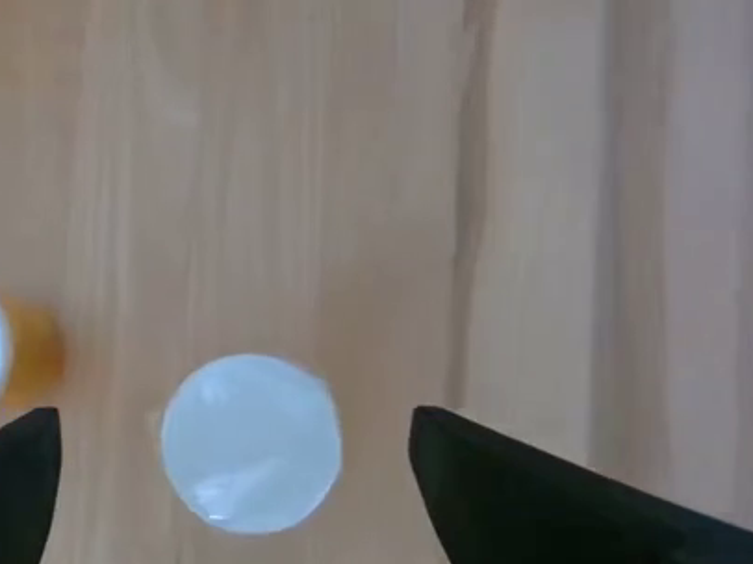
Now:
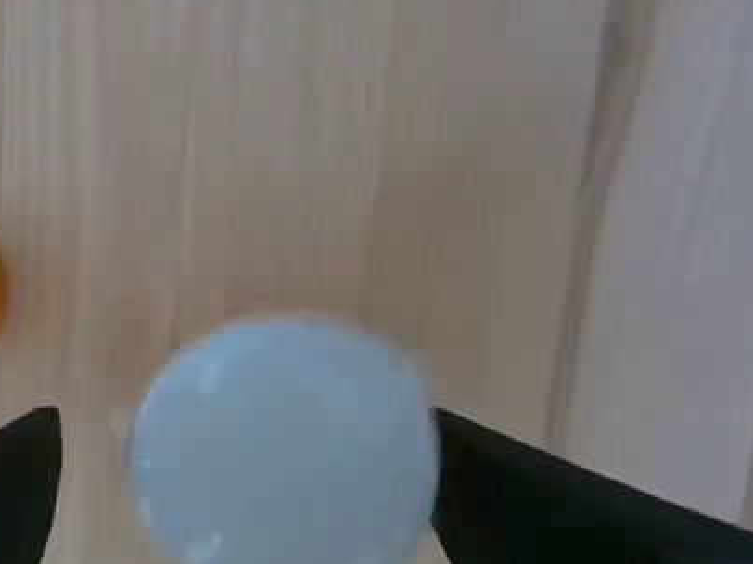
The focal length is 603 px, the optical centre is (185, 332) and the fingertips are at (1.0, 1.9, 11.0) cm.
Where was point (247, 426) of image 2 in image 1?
[232, 421]
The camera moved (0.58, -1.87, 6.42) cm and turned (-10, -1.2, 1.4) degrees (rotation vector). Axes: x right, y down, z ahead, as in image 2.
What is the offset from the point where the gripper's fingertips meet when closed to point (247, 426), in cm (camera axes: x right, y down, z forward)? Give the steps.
Same point in image 1: (232, 421)
Lens distortion: small
With the camera's turn undone = (232, 421) rotated by (10, 1.2, -1.4) degrees = (245, 314)
Disparity in y = 314 - 426 = -112 px
Pixels from centre = 314 - 332 = -18 px
Depth = (focal length × move down - pixels from centre × move ahead) / disparity = (603 × (-1.87) - (-18) × 6.42) / (-112) = (-1127.61 - (-115.56)) / (-112) = -1012.05 / (-112) = 9.0 cm
Right of the camera = (x - centre x) × depth / focal length = (247 - 185) × 9.0 / 603 = 0.9 cm
Down from the camera = (y - centre y) × depth / focal length = (426 - 332) × 9.0 / 603 = 1.4 cm
From the fingertips = (right, down, depth) - fingertips = (0.9, 1.4, 9.0) - (1.0, 1.9, 11.0) = (-0.1, -0.5, -2.0) cm
If I closed now, would that point be between the fingertips? maybe
